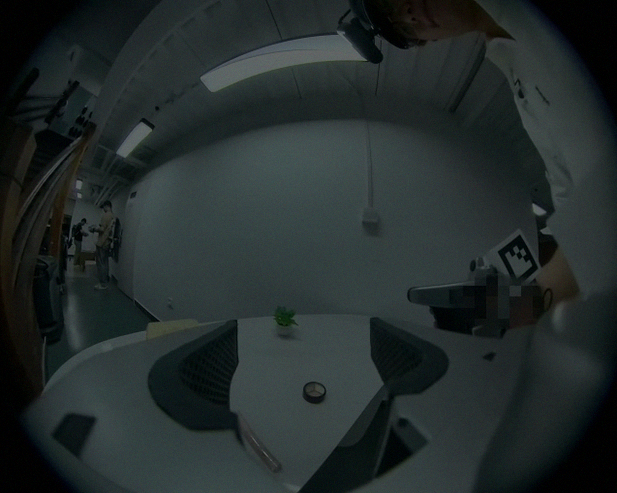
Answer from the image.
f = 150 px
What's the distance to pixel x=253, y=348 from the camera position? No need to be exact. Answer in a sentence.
By my estimate, pixel x=253, y=348 is 39 centimeters from the camera.

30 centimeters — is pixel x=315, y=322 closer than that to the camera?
no

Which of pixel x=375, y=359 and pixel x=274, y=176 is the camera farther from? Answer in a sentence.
Of pixel x=375, y=359 and pixel x=274, y=176, the one with the larger depth is pixel x=274, y=176.

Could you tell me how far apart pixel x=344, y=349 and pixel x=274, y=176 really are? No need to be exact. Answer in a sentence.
From pixel x=344, y=349 to pixel x=274, y=176 it is 113 centimeters.

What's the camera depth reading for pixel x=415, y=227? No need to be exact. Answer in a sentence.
Measured from the camera, pixel x=415, y=227 is 80 centimeters away.

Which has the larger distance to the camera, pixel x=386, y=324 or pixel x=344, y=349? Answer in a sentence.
Of pixel x=386, y=324 and pixel x=344, y=349, the one with the larger depth is pixel x=344, y=349.

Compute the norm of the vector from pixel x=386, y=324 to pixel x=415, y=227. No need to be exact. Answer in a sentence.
Pixel x=386, y=324 and pixel x=415, y=227 sit about 97 centimeters from each other.

